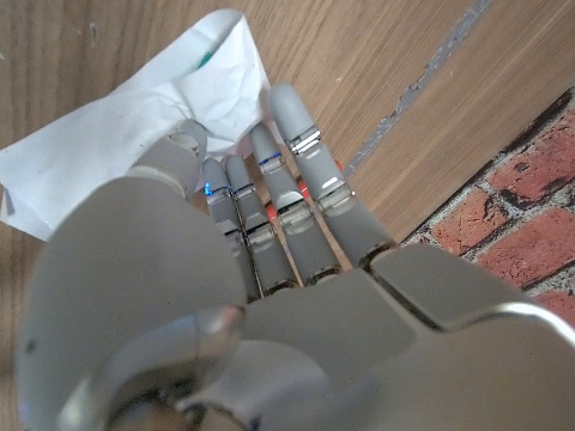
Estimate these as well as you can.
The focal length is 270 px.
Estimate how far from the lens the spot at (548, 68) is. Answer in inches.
11.8 in
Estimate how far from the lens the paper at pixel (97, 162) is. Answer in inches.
4.8 in
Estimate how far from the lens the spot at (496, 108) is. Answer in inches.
11.8 in
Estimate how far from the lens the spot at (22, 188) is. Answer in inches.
4.4 in
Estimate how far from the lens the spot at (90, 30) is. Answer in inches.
3.8 in
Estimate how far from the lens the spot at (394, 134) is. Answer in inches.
9.6 in
